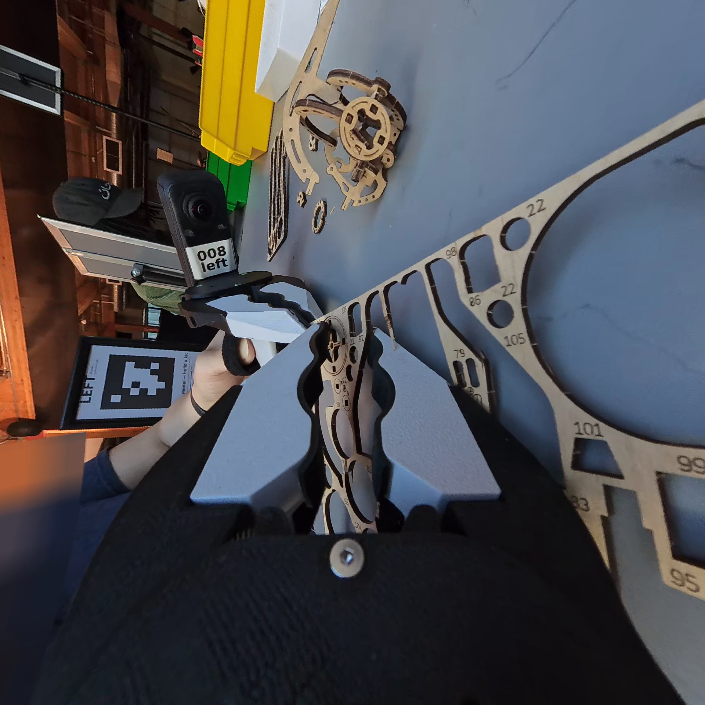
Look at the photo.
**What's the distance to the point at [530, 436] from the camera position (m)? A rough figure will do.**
0.08 m.

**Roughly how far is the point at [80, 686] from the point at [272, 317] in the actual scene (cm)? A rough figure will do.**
15 cm.

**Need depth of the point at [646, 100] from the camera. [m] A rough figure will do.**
0.07 m.

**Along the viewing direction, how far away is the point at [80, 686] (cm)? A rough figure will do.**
4 cm.

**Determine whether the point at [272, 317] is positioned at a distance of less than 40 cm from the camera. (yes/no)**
Yes.

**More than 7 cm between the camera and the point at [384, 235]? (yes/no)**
Yes.

